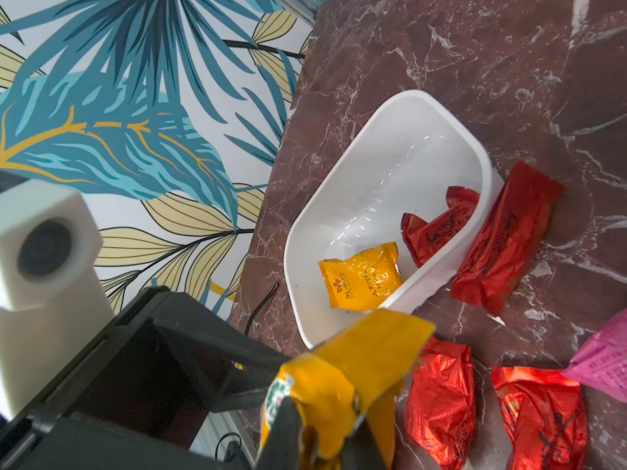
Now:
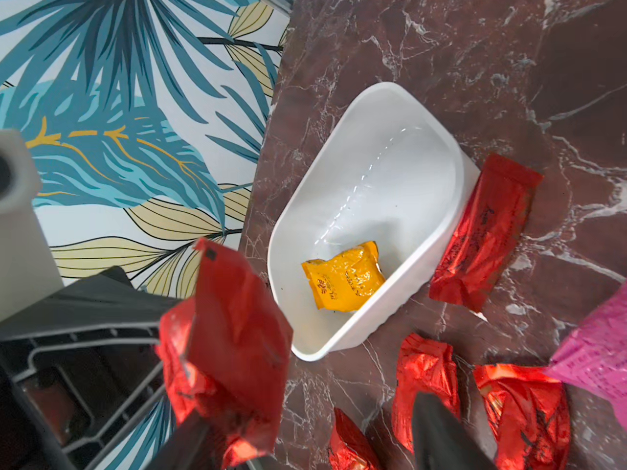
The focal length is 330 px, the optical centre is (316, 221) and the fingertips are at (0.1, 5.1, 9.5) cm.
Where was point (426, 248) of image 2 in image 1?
[448, 249]
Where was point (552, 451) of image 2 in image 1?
[569, 452]
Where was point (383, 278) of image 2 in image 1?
[401, 279]
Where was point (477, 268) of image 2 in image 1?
[497, 272]
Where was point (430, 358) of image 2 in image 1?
[447, 358]
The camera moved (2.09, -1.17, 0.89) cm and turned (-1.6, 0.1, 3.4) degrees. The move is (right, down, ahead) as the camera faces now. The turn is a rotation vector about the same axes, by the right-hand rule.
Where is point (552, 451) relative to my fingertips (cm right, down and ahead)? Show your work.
Match in image 1: (569, 452)
Lens distortion: small
With the camera's turn undone = (569, 452) rotated by (1.6, -0.1, -3.4) degrees = (576, 423)
Shift in y = 423 - 451 = -28 px
Pixels from centre = 423 - 221 = 202 px
Depth = (focal length * move down - pixels from centre * move ahead) / shift = (330 * (-1.17) - 202 * 0.89) / (-28) = (-386.1 - 179.78) / (-28) = -565.88 / (-28) = 20.2 cm
Right of the camera: about 14.5 cm
Down from the camera: about 13.2 cm
Offset = (right, down, depth) - fingertips = (14.5, 13.2, 20.2) - (0.1, 5.1, 9.5) = (14.4, 8.1, 10.7) cm
Between the fingers? no
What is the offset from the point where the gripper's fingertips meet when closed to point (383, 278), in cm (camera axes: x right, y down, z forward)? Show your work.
Match in image 1: (401, 279)
Lens distortion: small
With the camera's turn undone = (401, 279) rotated by (1.6, -0.1, -3.4) degrees = (403, 264)
Shift in x = 403 - 383 = 20 px
Pixels from centre = 403 - 316 = 87 px
Depth = (focal length * move right - pixels from centre * move ahead) / shift = (330 * 2.09 - 87 * 0.89) / 20 = (689.7 - 77.43) / 20 = 612.27 / 20 = 30.6 cm
Right of the camera: about 6.2 cm
Down from the camera: about 4.9 cm
Offset = (right, down, depth) - fingertips = (6.2, 4.9, 30.6) - (0.1, 5.1, 9.5) = (6.1, -0.2, 21.1) cm
Between the fingers? no
